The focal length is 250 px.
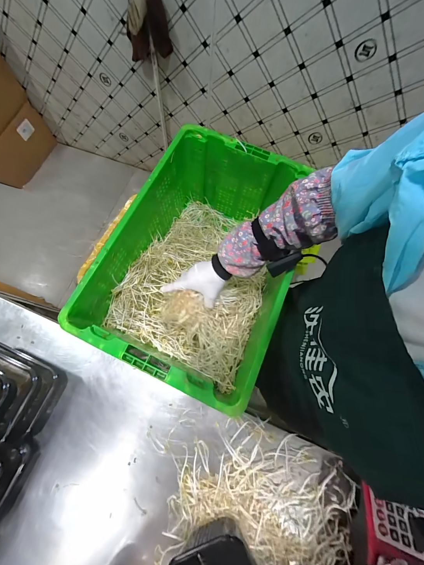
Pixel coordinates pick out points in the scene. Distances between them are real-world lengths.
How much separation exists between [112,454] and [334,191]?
59.4 centimetres

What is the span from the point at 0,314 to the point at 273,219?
0.62 meters

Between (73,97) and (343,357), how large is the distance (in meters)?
1.65

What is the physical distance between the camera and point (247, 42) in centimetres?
80.5

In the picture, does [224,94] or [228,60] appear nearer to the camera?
[228,60]

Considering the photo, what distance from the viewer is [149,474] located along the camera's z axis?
48.8 cm

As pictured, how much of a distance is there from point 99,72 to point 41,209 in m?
0.76

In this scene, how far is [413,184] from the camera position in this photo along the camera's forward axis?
8.04 inches

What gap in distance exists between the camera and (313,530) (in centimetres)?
48.4

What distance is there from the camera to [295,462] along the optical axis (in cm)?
50.7

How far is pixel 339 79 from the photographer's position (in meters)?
0.88

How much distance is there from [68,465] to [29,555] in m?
0.13

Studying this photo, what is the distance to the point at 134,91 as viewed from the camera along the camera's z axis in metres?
1.08

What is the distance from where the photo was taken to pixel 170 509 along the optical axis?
18.67 inches

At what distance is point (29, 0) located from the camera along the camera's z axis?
2.694 feet

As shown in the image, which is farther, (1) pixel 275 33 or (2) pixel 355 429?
(1) pixel 275 33

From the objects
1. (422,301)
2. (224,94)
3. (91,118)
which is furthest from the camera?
(91,118)

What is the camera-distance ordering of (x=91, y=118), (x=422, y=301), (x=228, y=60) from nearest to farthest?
(x=422, y=301) → (x=228, y=60) → (x=91, y=118)

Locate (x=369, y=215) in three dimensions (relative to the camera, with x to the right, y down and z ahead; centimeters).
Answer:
(16.5, -7.3, 26.5)

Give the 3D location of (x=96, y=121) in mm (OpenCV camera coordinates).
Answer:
(-671, -936, 1331)

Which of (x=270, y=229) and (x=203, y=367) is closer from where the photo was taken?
(x=270, y=229)

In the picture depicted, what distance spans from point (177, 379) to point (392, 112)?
1.18 meters

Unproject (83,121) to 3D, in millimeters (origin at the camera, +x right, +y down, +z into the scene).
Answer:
(-761, -958, 1352)
